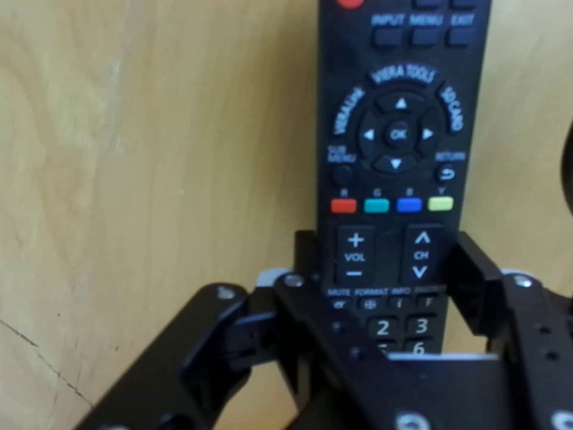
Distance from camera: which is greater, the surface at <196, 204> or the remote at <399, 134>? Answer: the surface at <196, 204>
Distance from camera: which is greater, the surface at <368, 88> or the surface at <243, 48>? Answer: the surface at <243, 48>
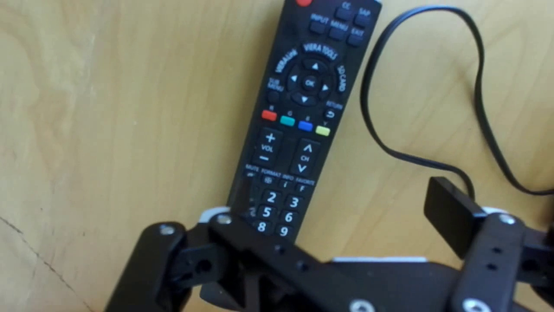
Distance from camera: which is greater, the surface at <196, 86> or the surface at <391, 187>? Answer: the surface at <391, 187>
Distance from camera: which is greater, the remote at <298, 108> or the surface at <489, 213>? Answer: the remote at <298, 108>
